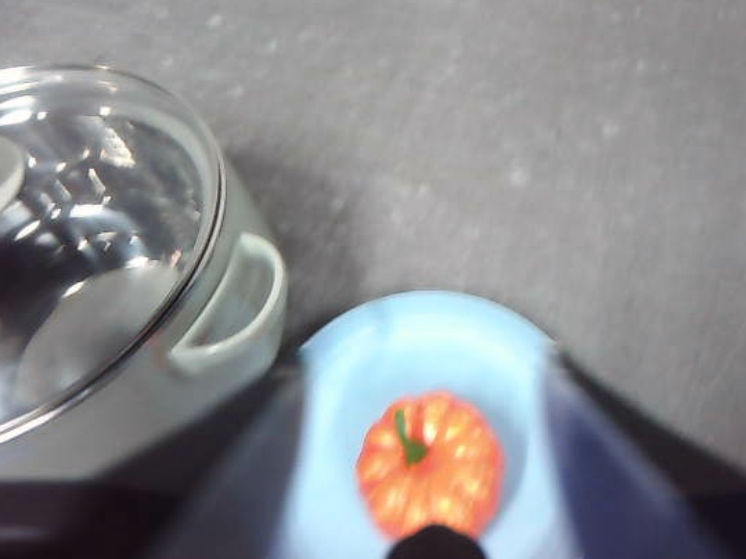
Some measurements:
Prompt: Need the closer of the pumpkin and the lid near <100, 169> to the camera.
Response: the pumpkin

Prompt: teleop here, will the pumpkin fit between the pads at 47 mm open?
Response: no

